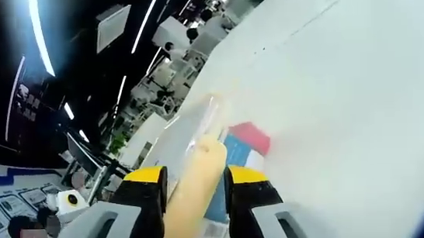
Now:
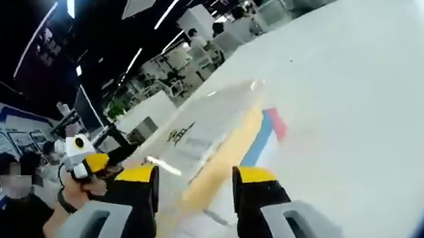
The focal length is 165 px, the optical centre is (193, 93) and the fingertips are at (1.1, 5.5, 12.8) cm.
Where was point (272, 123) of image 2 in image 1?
[251, 140]
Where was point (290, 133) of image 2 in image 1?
[272, 145]
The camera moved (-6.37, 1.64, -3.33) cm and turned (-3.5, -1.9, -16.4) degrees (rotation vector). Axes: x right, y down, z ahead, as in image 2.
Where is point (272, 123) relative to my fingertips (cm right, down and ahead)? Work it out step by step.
Match in image 1: (251, 140)
Lens distortion: too large to triangulate
Estimated depth: about 18.8 cm
Right of the camera: about 10.1 cm
Down from the camera: about 3.8 cm
From the fingertips = (right, down, depth) - fingertips = (10.1, 3.8, 18.8) - (1.1, 5.5, 12.8) = (9.0, -1.7, 6.0) cm
Between the fingers? no
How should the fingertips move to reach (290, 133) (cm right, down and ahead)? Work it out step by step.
Match in image 1: (272, 145)
Lens distortion: too large to triangulate
Estimated depth: about 21.3 cm
Right of the camera: about 14.7 cm
Down from the camera: about 6.1 cm
From the fingertips = (right, down, depth) - fingertips = (14.7, 6.1, 21.3) - (1.1, 5.5, 12.8) = (13.6, 0.6, 8.5) cm
Between the fingers? no
